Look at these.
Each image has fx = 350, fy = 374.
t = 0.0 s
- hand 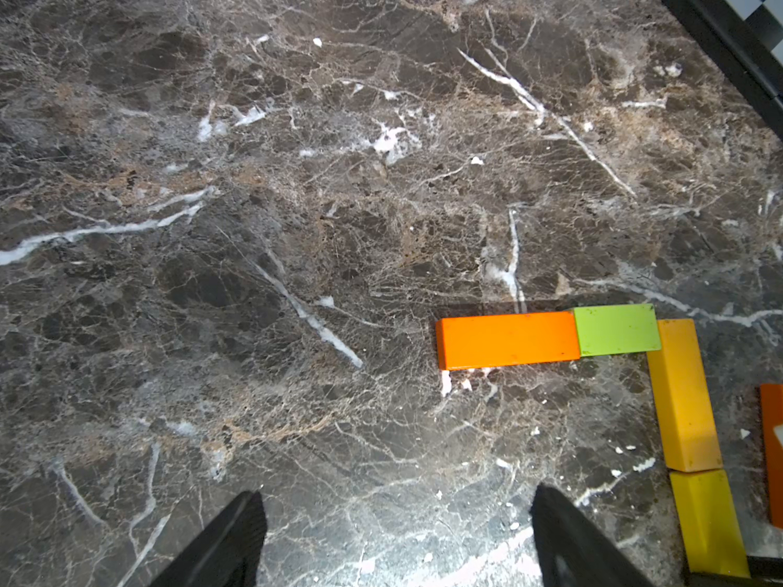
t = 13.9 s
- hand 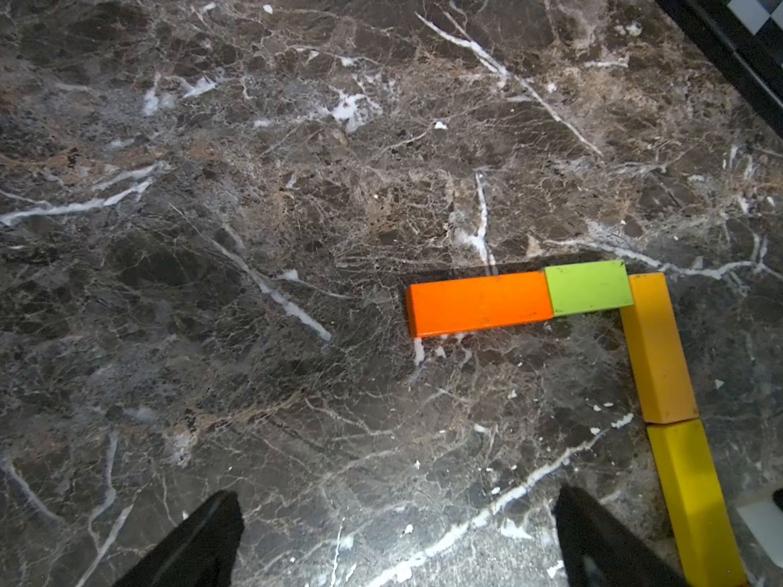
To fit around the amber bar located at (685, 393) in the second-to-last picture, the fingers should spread 34 millimetres.
